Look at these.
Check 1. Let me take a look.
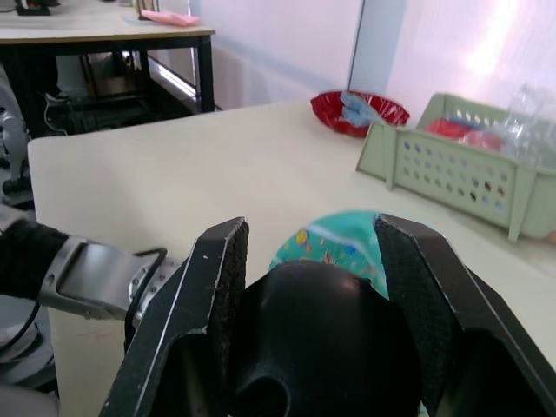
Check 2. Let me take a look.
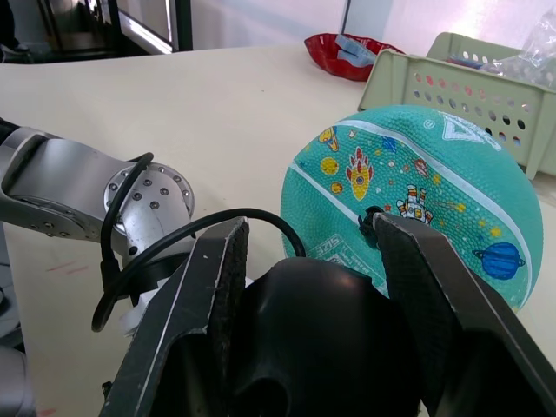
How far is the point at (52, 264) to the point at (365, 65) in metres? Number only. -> 0.616
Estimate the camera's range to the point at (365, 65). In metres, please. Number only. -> 0.663
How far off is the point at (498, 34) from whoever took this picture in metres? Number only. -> 0.677
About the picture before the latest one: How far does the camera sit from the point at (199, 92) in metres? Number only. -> 1.527
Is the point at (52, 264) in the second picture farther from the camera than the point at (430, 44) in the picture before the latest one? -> No
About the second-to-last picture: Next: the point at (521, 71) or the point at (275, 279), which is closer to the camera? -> point at (275, 279)
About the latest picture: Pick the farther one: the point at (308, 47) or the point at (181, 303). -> point at (308, 47)
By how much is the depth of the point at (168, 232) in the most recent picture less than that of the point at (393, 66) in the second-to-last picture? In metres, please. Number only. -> 0.688
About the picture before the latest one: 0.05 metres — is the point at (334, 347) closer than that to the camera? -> No
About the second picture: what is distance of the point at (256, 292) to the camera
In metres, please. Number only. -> 0.078
